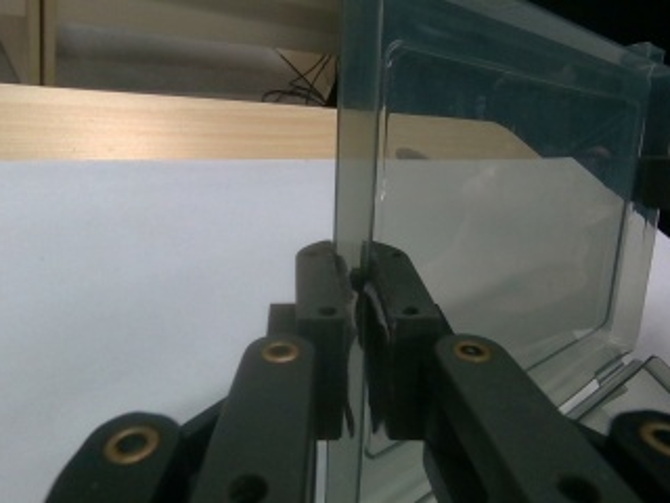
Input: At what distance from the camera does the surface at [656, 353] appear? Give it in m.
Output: 0.315 metres
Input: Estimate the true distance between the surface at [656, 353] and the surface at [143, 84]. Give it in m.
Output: 1.611 metres
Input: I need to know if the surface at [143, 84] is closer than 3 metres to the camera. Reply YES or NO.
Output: YES
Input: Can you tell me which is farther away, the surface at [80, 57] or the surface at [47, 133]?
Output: The surface at [80, 57]
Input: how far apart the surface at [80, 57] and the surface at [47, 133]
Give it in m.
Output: 1.516 metres
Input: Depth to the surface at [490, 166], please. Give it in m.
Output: 0.183 metres
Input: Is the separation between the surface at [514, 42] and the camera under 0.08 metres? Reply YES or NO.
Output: NO
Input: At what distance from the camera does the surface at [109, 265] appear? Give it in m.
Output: 0.179 metres
